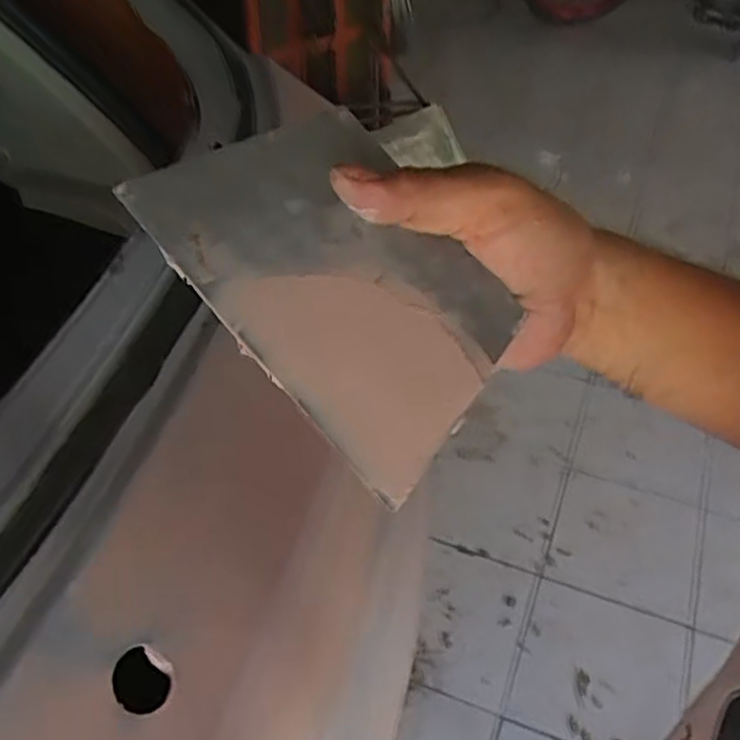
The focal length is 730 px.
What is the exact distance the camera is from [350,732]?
0.444m

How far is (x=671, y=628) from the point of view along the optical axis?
1420mm

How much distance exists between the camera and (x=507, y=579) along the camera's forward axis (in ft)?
4.869

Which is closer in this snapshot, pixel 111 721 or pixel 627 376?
pixel 111 721

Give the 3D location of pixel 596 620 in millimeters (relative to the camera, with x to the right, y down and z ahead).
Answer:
(443, 490, 1436)

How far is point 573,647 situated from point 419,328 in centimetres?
129.1

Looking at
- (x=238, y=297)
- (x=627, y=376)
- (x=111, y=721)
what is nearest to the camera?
(x=238, y=297)

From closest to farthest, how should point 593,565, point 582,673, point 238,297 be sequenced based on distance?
point 238,297, point 582,673, point 593,565

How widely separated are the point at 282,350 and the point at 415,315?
54mm

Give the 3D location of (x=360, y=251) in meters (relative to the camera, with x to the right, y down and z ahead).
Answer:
(-0.003, -0.045, 0.279)

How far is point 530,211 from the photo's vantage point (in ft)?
0.916

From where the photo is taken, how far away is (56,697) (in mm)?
282

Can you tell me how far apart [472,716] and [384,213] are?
4.077 feet

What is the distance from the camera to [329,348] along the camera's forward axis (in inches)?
10.47

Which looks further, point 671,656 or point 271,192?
point 671,656

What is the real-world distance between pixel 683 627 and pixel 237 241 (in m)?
1.434

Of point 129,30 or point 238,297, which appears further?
point 129,30

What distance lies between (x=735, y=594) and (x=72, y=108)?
4.715 feet

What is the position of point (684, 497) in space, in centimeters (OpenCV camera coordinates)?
(68.9, 28.0, 161.1)

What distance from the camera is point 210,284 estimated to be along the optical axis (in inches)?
10.08

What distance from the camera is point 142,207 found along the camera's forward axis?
0.254 metres

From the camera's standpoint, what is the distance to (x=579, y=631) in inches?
56.01

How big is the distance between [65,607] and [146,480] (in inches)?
2.61
